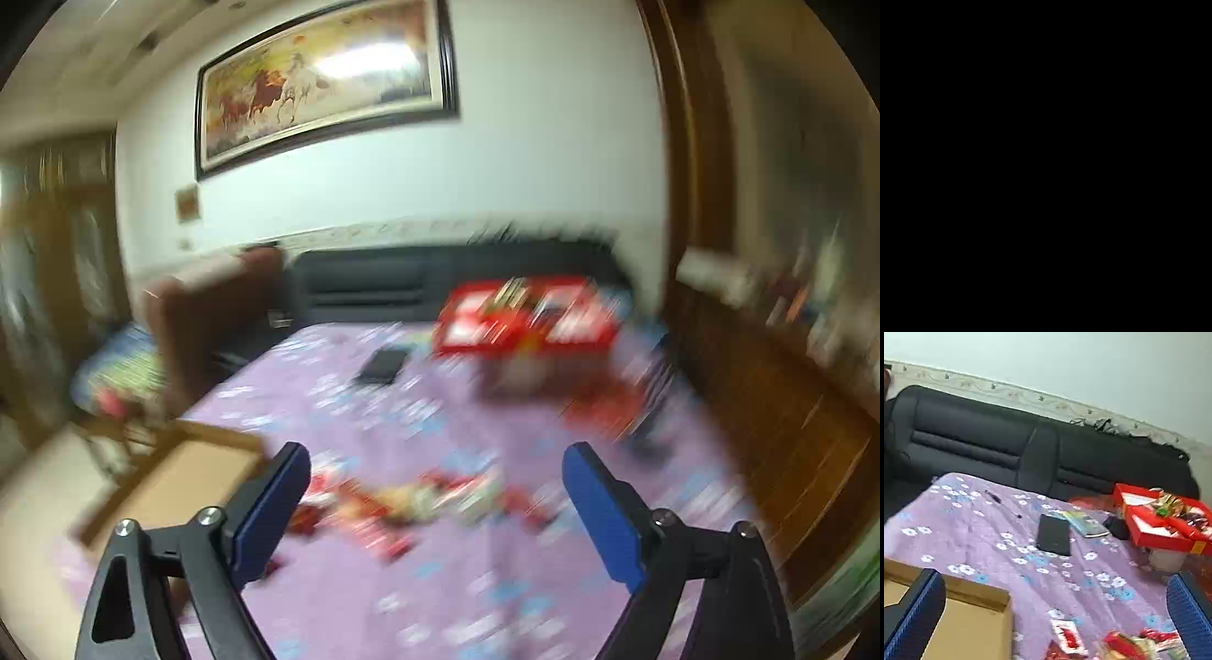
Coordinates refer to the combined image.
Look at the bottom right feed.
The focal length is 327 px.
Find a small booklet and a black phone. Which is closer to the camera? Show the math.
Small booklet: at (1087, 524), depth ≈ 84.7 cm
Black phone: at (1054, 534), depth ≈ 74.1 cm
Depths: 74.1 < 84.7
Answer: black phone
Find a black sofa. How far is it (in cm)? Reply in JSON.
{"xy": [1008, 449], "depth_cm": 173.2}
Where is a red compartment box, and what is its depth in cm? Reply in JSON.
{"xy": [1177, 523], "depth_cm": 65.0}
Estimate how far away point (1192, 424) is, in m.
1.966
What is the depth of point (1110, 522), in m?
0.861
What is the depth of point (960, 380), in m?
1.847
